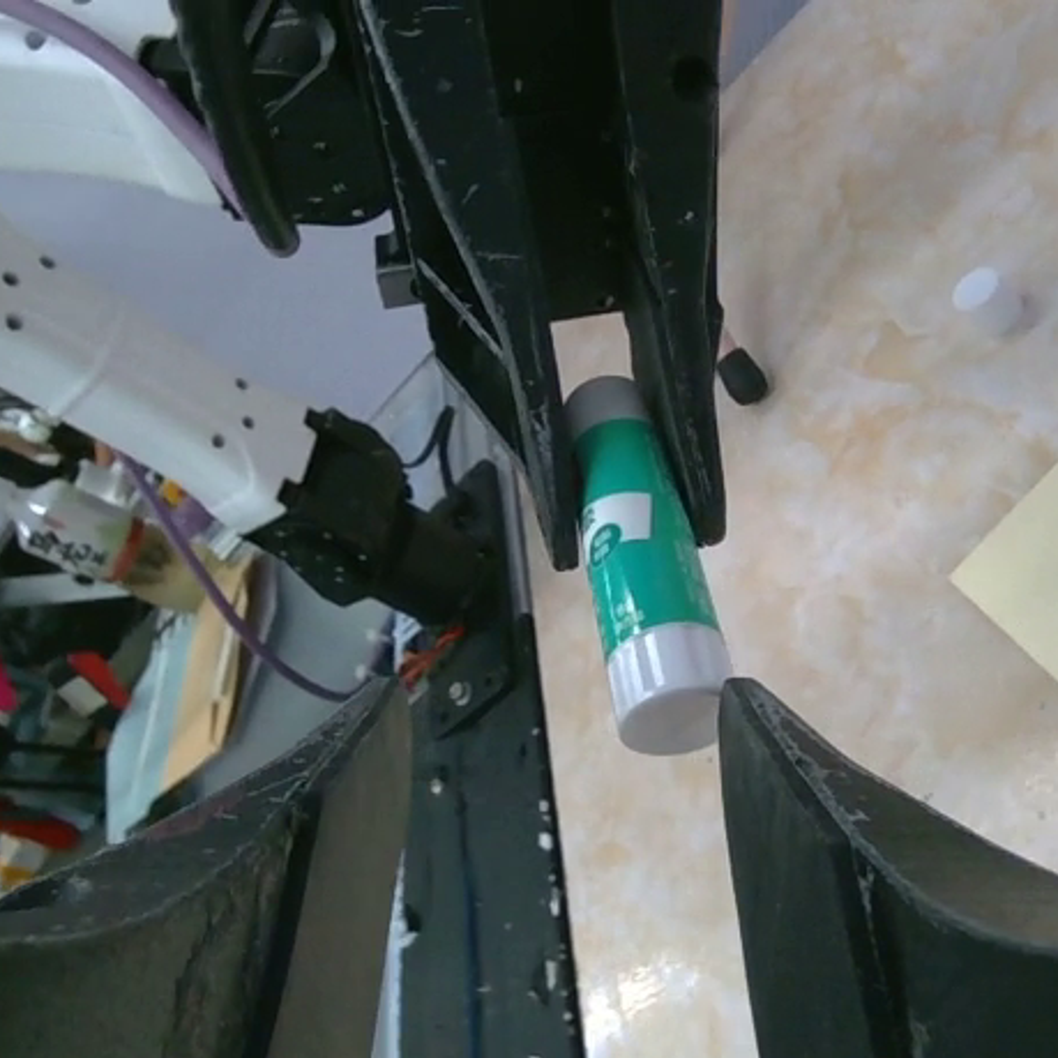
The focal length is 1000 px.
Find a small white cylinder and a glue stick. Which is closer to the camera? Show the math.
Small white cylinder: pixel (990, 300), depth ≈ 39.0 cm
Glue stick: pixel (662, 644), depth ≈ 15.0 cm
Comparison: 15.0 < 39.0
Closer to the camera: glue stick
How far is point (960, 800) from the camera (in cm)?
32.9
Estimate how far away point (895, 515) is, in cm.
40.3
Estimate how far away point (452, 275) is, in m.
0.205
